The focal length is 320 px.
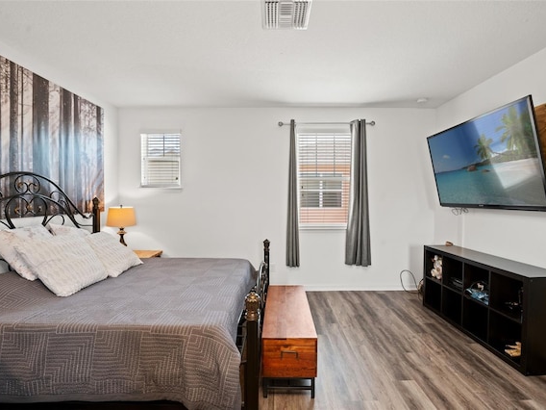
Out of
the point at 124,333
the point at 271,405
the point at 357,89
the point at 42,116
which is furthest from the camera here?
the point at 357,89

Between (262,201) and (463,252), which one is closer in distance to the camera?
(463,252)

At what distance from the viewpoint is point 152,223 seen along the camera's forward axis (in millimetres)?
4501

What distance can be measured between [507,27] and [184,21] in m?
2.34

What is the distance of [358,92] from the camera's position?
377cm

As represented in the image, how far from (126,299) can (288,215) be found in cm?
262

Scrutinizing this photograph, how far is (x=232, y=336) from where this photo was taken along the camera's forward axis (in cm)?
175

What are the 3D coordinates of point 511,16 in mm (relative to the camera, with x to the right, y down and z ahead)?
(1642, -1291, 2161)

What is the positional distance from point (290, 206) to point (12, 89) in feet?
10.1

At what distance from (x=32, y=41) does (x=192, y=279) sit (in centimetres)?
229

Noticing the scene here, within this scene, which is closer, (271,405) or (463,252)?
(271,405)

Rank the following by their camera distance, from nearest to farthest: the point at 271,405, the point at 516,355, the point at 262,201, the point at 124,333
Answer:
the point at 124,333
the point at 271,405
the point at 516,355
the point at 262,201

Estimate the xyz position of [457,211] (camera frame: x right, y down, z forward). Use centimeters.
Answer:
(227, 8, 389)

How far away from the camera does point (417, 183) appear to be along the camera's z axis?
176 inches

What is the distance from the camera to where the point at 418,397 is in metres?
2.08

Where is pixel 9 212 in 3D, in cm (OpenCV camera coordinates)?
(-211, 6, 259)

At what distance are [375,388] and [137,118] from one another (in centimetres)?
425

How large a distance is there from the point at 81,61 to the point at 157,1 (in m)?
1.34

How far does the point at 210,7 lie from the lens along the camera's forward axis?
210 cm

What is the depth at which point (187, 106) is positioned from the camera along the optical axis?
14.4ft

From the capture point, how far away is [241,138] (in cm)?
445

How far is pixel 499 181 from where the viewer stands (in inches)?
111
